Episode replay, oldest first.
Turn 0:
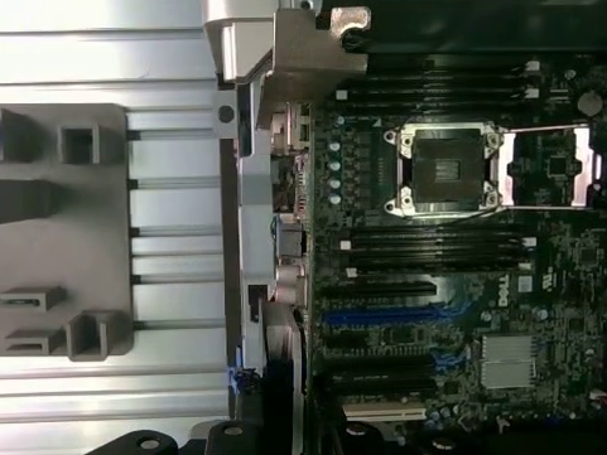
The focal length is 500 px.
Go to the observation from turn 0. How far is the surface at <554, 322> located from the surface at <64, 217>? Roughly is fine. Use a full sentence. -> As the crow flies, the surface at <554, 322> to the surface at <64, 217> is 42 cm.
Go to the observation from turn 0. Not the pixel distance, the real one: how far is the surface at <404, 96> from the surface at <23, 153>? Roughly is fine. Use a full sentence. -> From the surface at <404, 96> to the surface at <23, 153> it is 30 cm.
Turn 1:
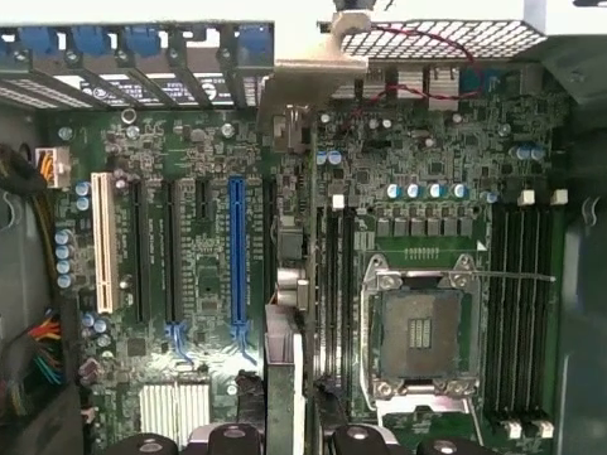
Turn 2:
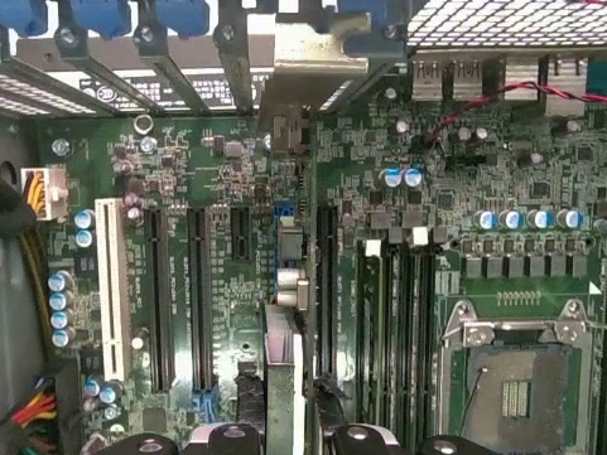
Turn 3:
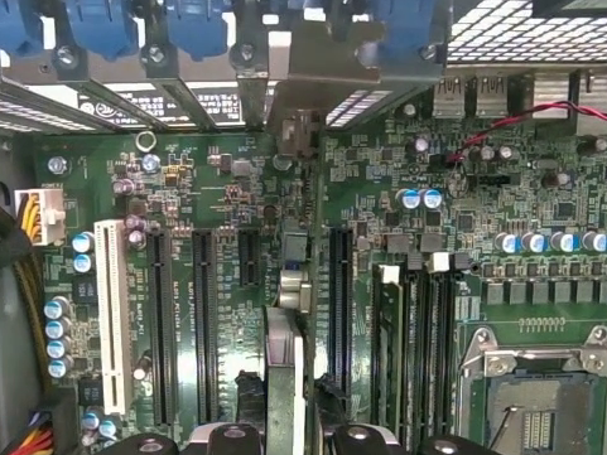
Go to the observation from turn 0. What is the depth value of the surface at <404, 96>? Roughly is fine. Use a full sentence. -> The surface at <404, 96> has a depth from the camera of 40 cm.
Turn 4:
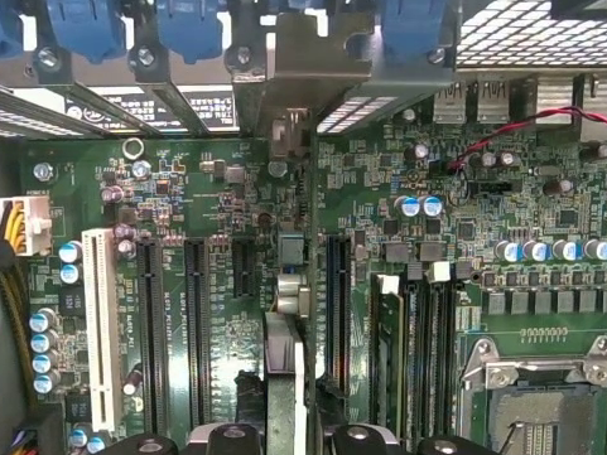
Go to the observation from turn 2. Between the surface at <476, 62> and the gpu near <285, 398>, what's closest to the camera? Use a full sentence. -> Weighing the surface at <476, 62> against the gpu near <285, 398> for camera distance, the nearer is the gpu near <285, 398>.
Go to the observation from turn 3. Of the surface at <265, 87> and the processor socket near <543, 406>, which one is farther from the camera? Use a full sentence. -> Of the pair the processor socket near <543, 406> and the surface at <265, 87>, the one farther out is the processor socket near <543, 406>.
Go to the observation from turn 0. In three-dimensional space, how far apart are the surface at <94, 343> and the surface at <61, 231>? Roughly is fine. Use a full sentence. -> The estimated distance from the surface at <61, 231> to the surface at <94, 343> is 10 cm.
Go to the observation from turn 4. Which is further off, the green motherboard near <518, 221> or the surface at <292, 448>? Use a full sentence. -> Between the green motherboard near <518, 221> and the surface at <292, 448>, the more distant from the lens is the green motherboard near <518, 221>.
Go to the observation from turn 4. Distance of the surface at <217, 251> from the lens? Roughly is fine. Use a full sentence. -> Along the camera's viewing axis, the surface at <217, 251> is 21 cm out.
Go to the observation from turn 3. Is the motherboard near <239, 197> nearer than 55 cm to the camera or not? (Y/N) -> Y.
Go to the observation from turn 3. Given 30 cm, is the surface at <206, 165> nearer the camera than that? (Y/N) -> Y.
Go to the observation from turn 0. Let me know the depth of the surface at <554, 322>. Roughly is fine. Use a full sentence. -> Along the camera's viewing axis, the surface at <554, 322> is 43 cm out.
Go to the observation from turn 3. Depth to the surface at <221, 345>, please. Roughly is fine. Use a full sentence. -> The depth of the surface at <221, 345> is 23 cm.
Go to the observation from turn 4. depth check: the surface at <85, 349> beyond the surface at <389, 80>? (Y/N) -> Y.
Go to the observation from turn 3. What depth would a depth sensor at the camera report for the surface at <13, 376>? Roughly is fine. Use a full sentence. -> The camera is separated from the surface at <13, 376> by 20 cm.
